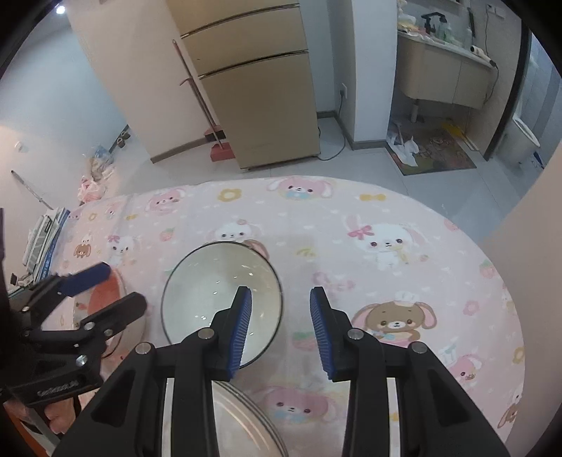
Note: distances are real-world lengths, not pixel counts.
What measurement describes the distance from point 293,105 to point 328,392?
1.07 meters

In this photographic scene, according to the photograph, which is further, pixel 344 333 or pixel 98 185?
pixel 98 185

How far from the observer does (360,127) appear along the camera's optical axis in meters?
1.08

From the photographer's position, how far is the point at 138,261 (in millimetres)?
265

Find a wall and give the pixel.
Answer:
(527, 229)

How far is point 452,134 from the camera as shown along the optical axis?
1172mm

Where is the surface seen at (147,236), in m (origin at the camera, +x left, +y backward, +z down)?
(0.204, -0.285, -0.002)

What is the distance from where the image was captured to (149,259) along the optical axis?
0.26 meters

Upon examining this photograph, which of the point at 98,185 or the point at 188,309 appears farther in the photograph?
the point at 98,185

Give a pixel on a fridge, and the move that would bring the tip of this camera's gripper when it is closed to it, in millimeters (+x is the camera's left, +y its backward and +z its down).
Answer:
(253, 80), offset (122, -624, -719)

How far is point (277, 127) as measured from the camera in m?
1.01

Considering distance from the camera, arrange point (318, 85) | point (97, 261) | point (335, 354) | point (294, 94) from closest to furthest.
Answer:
1. point (335, 354)
2. point (97, 261)
3. point (294, 94)
4. point (318, 85)

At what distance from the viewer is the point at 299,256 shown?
0.23 m

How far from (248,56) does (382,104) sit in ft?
2.45

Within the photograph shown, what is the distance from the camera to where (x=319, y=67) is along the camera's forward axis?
1.07 metres

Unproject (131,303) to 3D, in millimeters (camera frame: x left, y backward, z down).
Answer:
(94, -108, 42)

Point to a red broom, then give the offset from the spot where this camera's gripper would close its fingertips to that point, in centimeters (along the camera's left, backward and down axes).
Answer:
[217,147], offset (43.7, -122.3, -65.2)

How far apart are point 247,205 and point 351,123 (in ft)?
3.80

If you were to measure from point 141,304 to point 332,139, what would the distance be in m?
1.43

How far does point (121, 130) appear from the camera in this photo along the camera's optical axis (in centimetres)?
222.4
